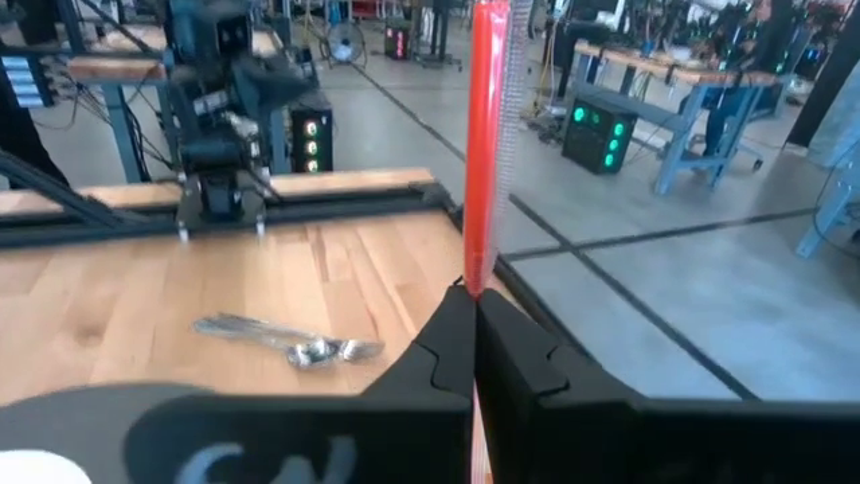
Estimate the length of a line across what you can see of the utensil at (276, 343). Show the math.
True size ≈ 20.5 cm
Edge pixels: (195, 328), (365, 360)
Size in the image = √((365 − 195)² + (360 − 328)²) = 173 px
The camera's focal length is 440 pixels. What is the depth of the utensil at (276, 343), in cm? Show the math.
Distance = focal length × true size / size in the image = 440 × 20.5 / 173 = 52.1 cm
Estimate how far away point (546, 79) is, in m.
4.356
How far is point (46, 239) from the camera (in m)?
0.621
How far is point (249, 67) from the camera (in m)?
0.477
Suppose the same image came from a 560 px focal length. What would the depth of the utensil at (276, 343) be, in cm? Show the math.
Distance = focal length × true size / size in the image = 560 × 20.5 / 173 = 66.4 cm
